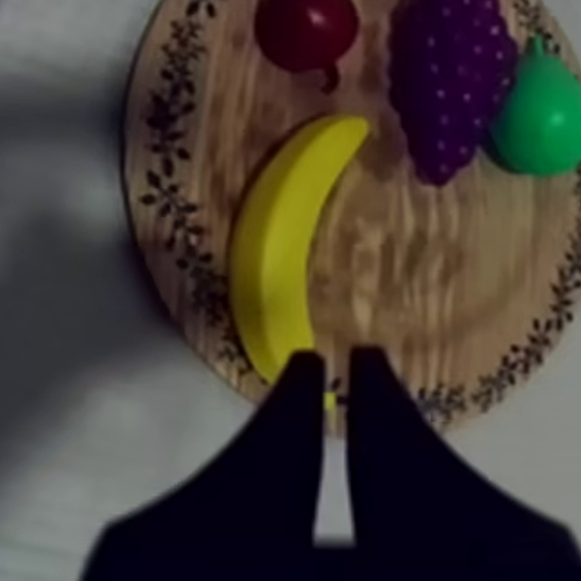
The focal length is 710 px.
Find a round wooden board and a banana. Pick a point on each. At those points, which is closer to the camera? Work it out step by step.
Round wooden board: pixel (451, 265), depth ≈ 39.7 cm
Banana: pixel (290, 189), depth ≈ 31.3 cm
Comparison: 31.3 < 39.7
Closer to the camera: banana
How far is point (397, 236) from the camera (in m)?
0.381
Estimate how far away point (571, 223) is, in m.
0.435
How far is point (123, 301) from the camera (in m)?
0.312
